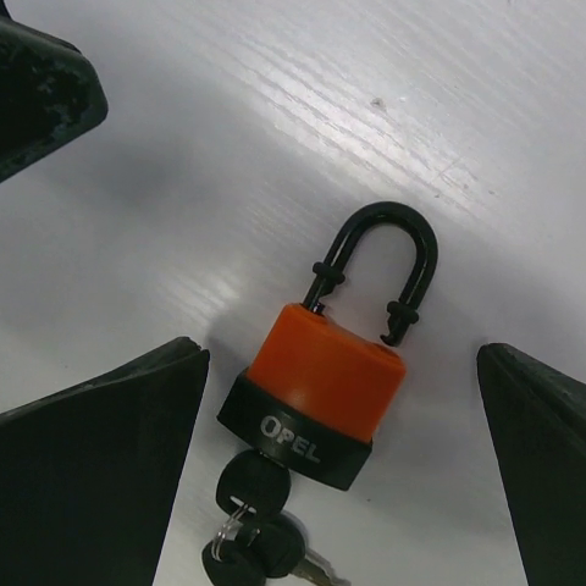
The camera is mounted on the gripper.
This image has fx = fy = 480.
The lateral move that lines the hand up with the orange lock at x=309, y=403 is 0.9 centimeters to the left.
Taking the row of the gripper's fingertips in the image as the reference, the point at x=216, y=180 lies above it.
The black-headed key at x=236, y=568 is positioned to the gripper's left.
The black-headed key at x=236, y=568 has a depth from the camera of 16.3 centimeters.
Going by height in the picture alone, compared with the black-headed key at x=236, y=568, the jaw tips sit higher.
